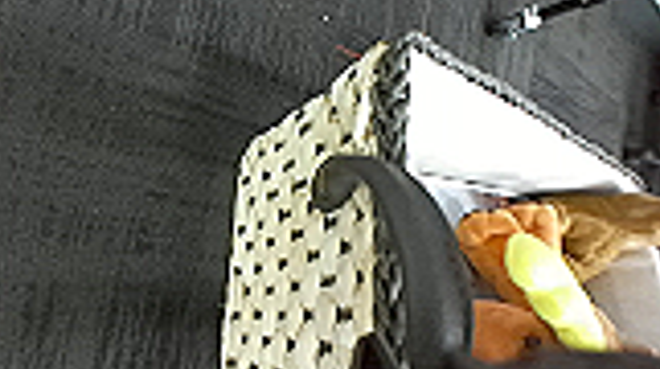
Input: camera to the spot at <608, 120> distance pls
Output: 133.8 cm
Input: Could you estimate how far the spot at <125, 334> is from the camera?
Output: 43.2 cm
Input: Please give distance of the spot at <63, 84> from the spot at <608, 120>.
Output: 160.4 cm
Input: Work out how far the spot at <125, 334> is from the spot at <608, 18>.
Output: 170.0 cm
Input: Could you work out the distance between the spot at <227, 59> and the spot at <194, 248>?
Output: 26.3 cm
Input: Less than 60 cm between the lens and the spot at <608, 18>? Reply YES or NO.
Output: NO
